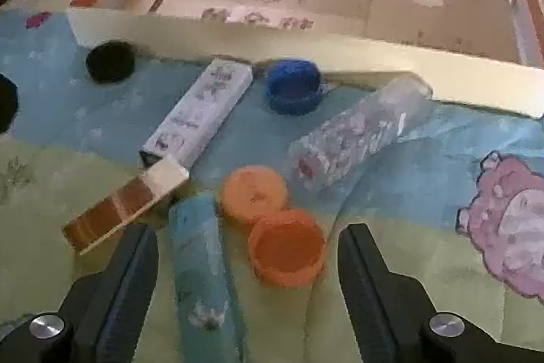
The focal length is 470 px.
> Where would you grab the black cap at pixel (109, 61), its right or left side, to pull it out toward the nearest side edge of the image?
left
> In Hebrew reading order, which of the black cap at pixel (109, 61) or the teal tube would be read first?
the teal tube
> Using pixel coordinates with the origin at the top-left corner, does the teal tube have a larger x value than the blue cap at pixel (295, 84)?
no
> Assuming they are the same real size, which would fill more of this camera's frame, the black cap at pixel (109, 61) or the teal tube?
the teal tube
